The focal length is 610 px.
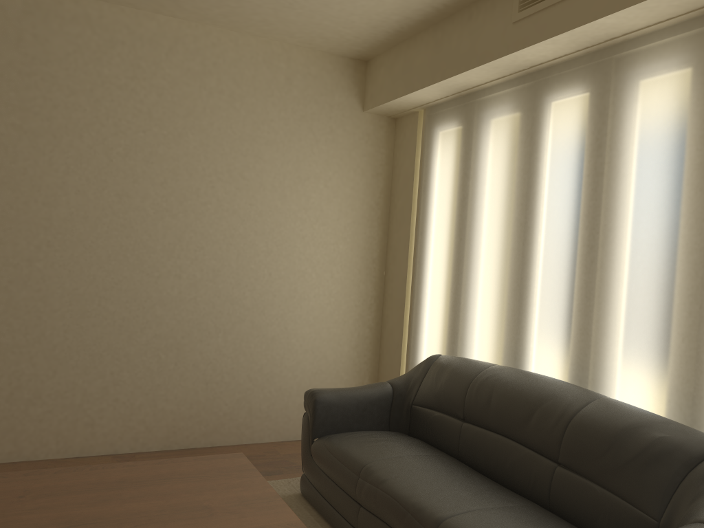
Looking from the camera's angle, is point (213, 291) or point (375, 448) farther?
point (213, 291)

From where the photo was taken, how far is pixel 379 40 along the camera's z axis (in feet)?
14.3

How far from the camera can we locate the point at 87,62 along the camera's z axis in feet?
13.0

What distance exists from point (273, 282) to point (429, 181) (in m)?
1.38

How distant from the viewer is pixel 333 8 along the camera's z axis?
3839 millimetres

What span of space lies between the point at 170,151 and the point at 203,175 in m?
0.27

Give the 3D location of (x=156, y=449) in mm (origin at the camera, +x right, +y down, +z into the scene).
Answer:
(-1367, 1300, 4261)

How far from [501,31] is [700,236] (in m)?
1.56

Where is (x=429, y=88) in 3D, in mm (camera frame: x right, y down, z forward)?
(514, -1167, 4050)

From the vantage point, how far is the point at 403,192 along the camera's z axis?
4.80 metres

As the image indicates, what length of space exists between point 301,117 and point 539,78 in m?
1.85

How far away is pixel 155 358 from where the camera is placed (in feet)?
13.9

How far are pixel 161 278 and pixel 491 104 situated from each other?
2.49 meters

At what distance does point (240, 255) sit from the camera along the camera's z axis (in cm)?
446

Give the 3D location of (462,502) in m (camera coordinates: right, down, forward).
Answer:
(0.46, 0.99, 2.53)

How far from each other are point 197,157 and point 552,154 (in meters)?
2.39

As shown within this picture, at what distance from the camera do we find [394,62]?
4437 mm

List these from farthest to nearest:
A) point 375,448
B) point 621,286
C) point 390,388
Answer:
point 390,388 → point 375,448 → point 621,286

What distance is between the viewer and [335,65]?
4.73 meters

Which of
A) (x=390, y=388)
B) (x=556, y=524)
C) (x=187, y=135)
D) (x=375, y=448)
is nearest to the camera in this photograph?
(x=556, y=524)

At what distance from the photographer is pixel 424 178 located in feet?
14.8

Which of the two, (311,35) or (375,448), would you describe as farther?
(311,35)

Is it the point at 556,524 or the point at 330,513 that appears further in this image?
the point at 330,513
